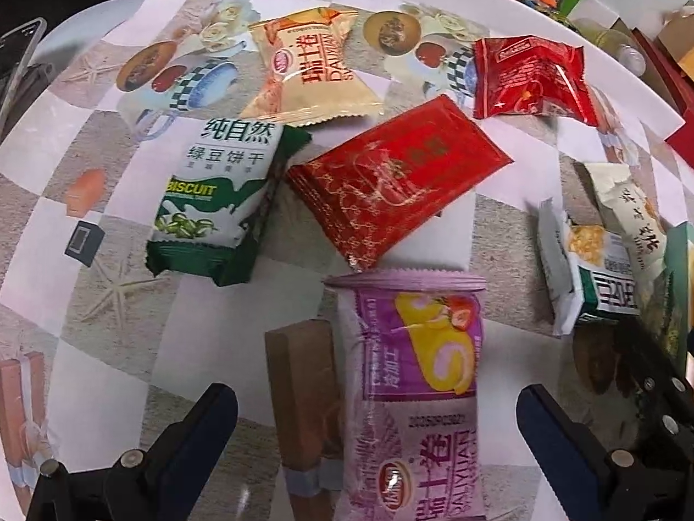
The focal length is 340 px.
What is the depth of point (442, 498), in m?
0.097
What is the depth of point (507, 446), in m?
0.137
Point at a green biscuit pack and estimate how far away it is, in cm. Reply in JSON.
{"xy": [216, 202], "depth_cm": 11.4}
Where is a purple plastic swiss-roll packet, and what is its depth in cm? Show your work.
Location: (411, 329)
Edges: (345, 405), (476, 404)
Size in pixels = √((476 − 345)² + (405 − 404)²) = 131 px
Actual size ≈ 4.3 cm
Depth = focal length × actual size ÷ size in pixels = 340 × 4.3 ÷ 131 = 11.2 cm
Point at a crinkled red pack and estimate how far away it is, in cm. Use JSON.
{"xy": [525, 75], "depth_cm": 15.7}
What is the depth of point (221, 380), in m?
0.123
